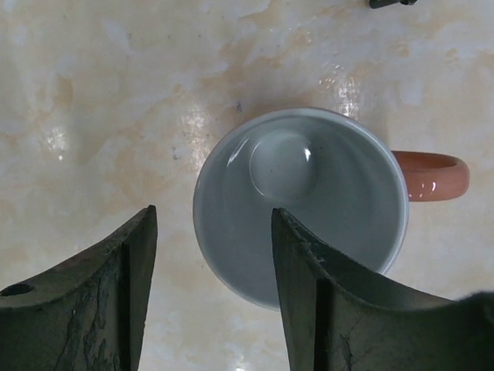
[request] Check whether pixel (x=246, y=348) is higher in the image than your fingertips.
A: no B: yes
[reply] A
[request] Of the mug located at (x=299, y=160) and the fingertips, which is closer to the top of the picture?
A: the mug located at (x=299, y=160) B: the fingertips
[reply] A
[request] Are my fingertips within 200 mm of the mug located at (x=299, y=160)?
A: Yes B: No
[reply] A
